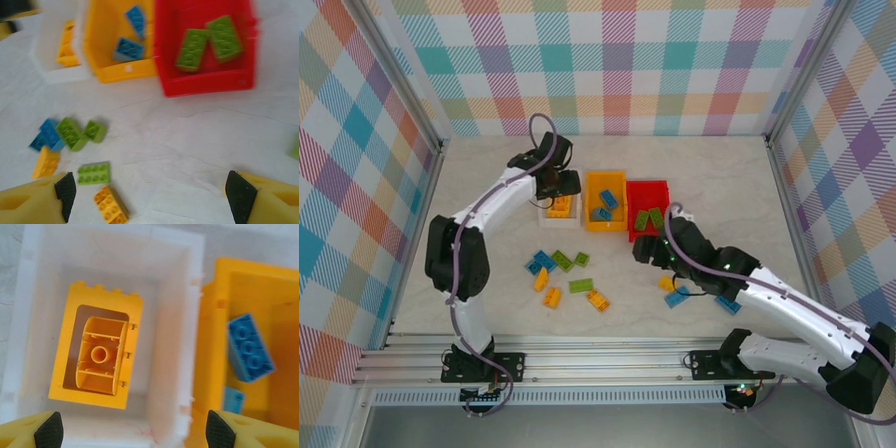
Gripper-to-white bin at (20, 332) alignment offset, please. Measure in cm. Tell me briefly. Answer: It needs 7.0 centimeters left and 1.6 centimeters up.
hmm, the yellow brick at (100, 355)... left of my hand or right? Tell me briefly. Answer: My answer: left.
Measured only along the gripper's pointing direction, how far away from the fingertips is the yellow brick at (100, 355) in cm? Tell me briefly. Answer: 8.8 centimeters forward.
